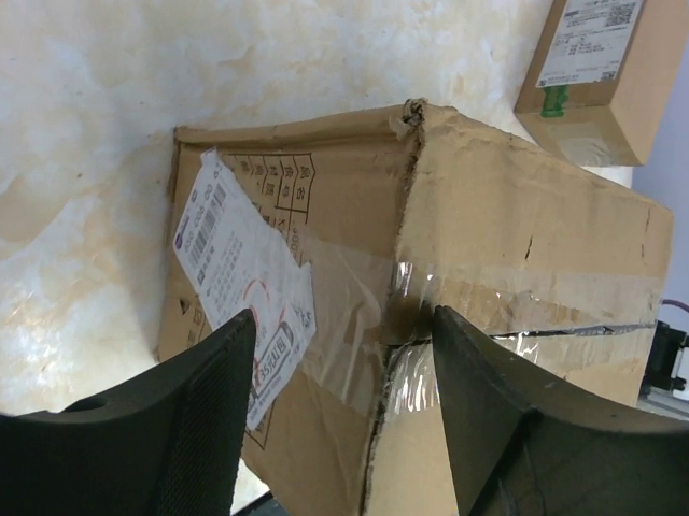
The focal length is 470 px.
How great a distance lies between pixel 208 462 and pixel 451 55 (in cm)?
39.8

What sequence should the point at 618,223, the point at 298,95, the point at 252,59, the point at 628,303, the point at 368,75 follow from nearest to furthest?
the point at 618,223 → the point at 628,303 → the point at 252,59 → the point at 298,95 → the point at 368,75

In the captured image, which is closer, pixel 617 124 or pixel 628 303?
pixel 628 303

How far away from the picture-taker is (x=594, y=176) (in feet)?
0.694

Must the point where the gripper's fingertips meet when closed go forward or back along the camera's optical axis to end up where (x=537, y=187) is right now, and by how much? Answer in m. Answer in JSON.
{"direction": "forward", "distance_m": 0.029}

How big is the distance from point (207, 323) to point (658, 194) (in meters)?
0.797

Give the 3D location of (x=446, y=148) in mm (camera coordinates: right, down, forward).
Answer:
(31, -33, 140)

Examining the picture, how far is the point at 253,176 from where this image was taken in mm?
197

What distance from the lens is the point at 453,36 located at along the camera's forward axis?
0.401 m

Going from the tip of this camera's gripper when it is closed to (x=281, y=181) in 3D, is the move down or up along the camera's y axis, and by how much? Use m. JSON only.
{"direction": "up", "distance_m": 0.049}

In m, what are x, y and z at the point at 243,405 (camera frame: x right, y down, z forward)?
(-0.027, 0.040, 0.124)

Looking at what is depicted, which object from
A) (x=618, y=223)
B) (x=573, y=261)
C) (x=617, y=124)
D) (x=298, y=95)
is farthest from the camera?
(x=617, y=124)

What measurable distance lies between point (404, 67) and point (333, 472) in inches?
12.44

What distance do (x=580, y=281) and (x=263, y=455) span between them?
0.530 ft

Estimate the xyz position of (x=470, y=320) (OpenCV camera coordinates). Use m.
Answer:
(0.044, 0.022, 0.162)

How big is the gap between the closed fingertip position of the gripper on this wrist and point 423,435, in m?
0.048

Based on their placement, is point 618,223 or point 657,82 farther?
point 657,82

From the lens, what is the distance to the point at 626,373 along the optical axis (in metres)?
0.282

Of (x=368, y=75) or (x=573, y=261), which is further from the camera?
(x=368, y=75)

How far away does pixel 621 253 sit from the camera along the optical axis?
24.6 centimetres

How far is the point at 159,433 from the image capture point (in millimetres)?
67

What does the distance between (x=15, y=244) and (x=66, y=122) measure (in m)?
0.065

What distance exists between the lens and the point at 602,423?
0.190 ft

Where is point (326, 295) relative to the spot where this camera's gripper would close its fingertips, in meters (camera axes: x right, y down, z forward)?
(-0.007, -0.007, 0.008)

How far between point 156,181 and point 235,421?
188 millimetres

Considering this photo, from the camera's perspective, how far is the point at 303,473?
6.46 inches

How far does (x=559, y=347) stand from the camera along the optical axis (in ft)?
0.695
